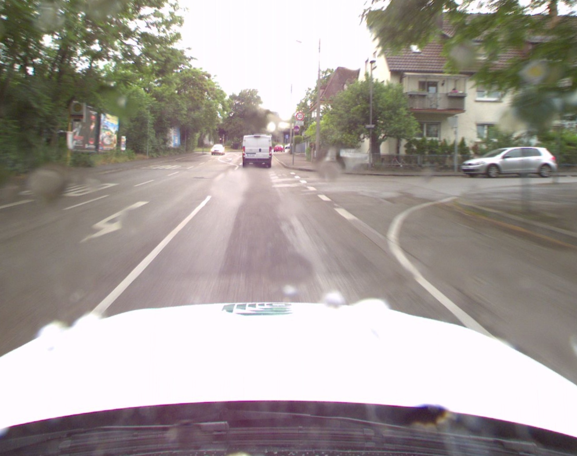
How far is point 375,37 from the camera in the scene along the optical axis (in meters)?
10.5

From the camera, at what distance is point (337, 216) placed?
31.0ft

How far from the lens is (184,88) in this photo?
43.5m

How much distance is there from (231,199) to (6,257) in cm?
728

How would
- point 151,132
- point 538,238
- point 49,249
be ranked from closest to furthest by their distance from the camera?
point 49,249 < point 538,238 < point 151,132

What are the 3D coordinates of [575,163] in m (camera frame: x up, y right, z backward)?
(3.70, 15.98, -25.14)

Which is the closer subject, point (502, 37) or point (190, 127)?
point (502, 37)

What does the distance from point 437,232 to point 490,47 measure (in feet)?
35.0

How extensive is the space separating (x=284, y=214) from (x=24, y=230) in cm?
518

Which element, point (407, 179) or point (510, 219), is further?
point (407, 179)

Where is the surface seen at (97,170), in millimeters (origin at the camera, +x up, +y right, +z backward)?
(2870, -9918, -21174)

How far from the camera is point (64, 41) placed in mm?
11198

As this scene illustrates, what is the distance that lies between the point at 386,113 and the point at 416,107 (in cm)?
370

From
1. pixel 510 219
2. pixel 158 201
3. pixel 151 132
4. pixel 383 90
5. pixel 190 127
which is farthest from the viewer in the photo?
pixel 190 127

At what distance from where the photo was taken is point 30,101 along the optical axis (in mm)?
14570

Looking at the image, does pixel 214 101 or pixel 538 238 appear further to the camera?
pixel 214 101

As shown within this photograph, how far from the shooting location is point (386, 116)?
25.1m

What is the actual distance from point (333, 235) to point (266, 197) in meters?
5.67

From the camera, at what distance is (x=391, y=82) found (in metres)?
27.4

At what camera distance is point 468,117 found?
28156 mm

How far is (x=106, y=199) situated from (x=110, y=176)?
9177 millimetres

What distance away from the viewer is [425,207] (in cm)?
1104

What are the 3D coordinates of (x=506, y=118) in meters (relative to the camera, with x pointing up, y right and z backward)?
(2.71, 5.35, -10.70)
